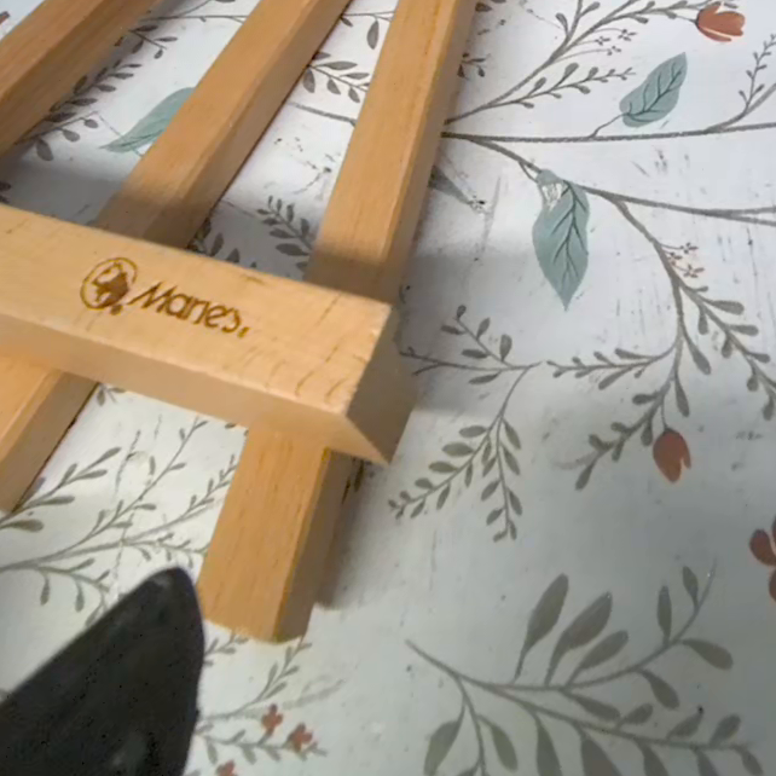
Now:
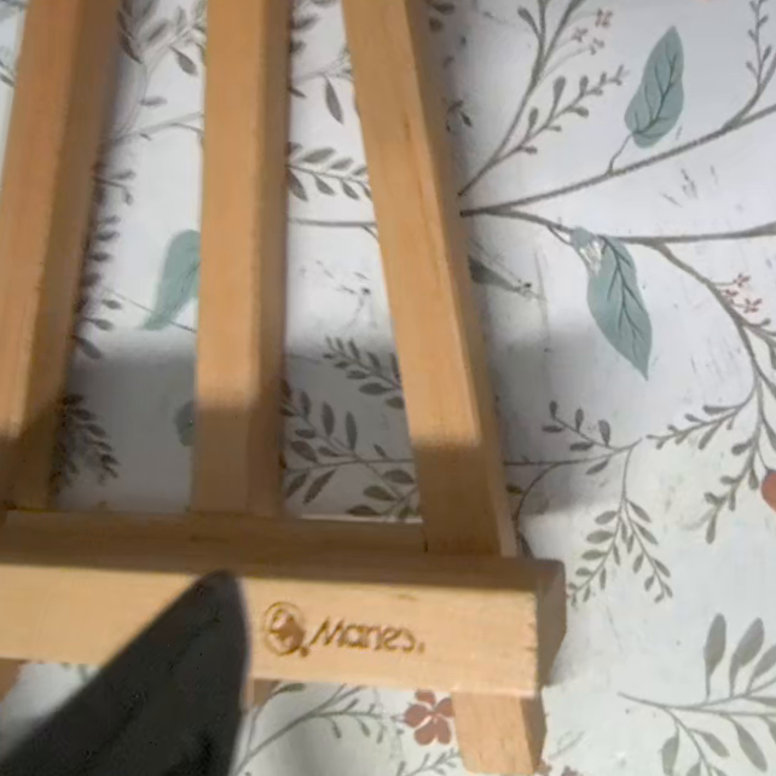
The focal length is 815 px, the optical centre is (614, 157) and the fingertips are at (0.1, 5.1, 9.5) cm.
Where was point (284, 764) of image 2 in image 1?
out of view
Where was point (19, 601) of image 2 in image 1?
out of view
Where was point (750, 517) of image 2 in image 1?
[632, 473]
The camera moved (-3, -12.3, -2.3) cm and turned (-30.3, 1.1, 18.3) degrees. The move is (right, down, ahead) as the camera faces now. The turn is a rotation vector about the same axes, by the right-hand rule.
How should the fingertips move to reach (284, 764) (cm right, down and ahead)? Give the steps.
Same point in image 1: out of view, so can't triangulate
Depth by eye ≈ 22.1 cm
Right of the camera ≈ -8.9 cm
Down from the camera ≈ 15.4 cm
Offset = (right, down, depth) − fingertips = (-8.9, 15.4, 22.1) − (0.1, 5.1, 9.5) = (-9.0, 10.3, 12.6) cm
Would the fingertips close on that exact spot? no
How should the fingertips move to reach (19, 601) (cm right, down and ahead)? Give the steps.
Same point in image 1: out of view, so can't triangulate
Depth by eye ≈ 19.1 cm
Right of the camera ≈ -13.9 cm
Down from the camera ≈ 9.7 cm
Offset = (right, down, depth) − fingertips = (-13.9, 9.7, 19.1) − (0.1, 5.1, 9.5) = (-14.0, 4.6, 9.6) cm
Would the fingertips close on that exact spot? no
